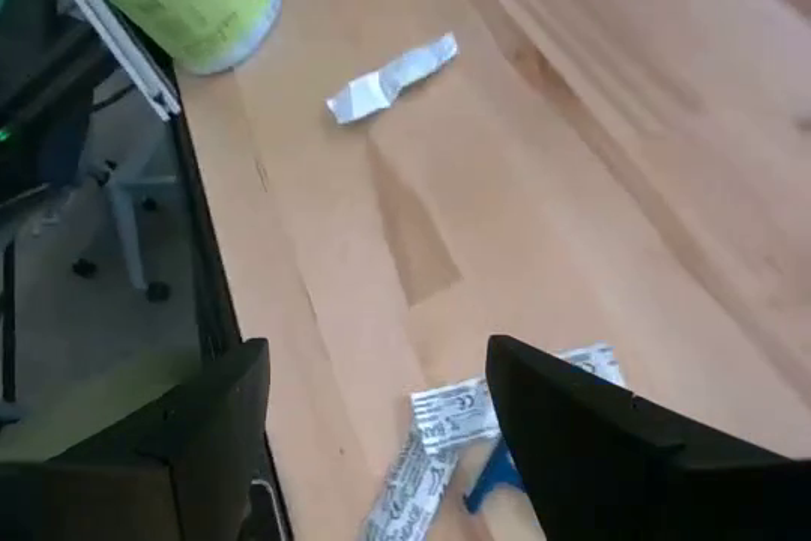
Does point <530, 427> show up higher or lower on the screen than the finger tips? lower
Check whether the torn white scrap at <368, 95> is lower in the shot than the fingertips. no
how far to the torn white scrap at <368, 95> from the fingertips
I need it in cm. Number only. 23.2
